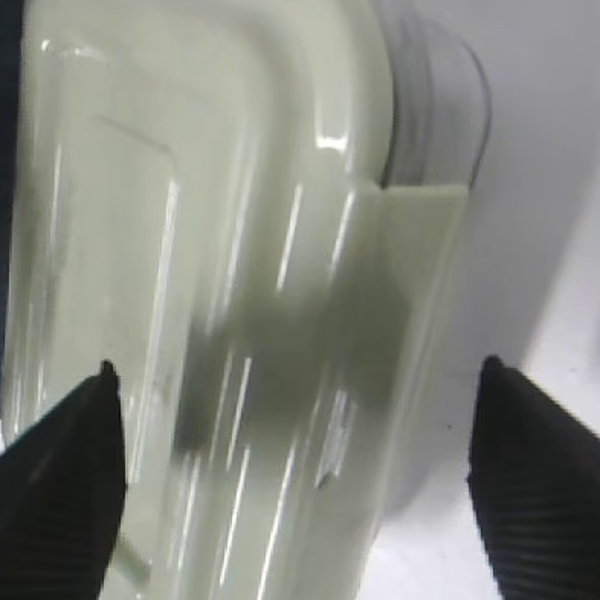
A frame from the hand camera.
TCP aim correction toward the box lid @ (209, 272) = 1 cm left, 2 cm up
depth reading for the box lid @ (209, 272) = 12 cm
